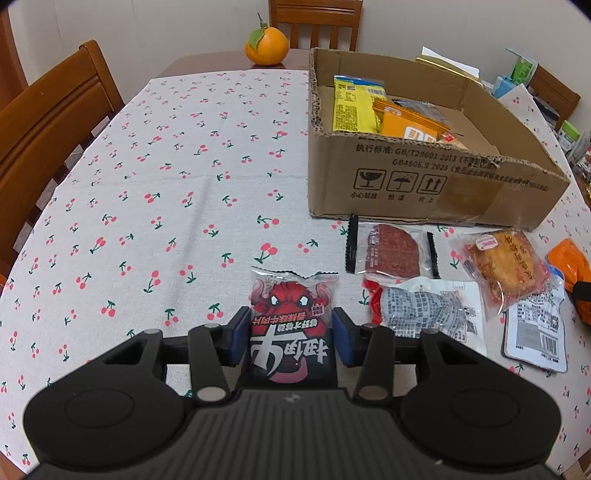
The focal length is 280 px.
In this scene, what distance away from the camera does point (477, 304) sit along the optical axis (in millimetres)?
169

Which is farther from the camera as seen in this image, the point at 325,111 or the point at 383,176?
the point at 325,111

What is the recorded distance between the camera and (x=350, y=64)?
308 mm

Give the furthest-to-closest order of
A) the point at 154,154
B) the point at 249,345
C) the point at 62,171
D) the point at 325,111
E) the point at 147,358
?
the point at 62,171
the point at 325,111
the point at 154,154
the point at 249,345
the point at 147,358

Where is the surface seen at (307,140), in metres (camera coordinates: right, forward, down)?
(0.016, 0.274, -0.114)

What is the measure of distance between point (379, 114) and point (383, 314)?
0.170m

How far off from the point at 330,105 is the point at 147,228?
244 mm

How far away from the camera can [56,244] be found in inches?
7.49

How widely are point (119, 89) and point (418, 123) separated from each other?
156.3 centimetres

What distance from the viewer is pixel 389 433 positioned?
1.80 inches

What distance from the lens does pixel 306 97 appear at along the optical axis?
33.9cm

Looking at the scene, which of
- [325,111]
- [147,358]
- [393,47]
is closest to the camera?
[147,358]

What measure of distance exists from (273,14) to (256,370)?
121.7 cm

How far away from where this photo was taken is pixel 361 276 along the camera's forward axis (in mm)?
184

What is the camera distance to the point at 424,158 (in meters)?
0.155

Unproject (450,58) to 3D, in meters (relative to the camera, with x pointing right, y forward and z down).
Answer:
(0.768, 0.925, -0.917)

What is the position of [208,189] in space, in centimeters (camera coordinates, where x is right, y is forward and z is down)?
(-7.2, 22.7, -5.0)

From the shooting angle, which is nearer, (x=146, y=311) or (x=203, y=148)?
(x=146, y=311)

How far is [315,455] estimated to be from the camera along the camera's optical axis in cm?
4.1

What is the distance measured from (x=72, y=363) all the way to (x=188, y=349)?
0.136 metres

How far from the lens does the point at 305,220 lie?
0.210m

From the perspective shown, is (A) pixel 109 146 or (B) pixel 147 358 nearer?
(B) pixel 147 358

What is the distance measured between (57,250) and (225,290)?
0.586 feet
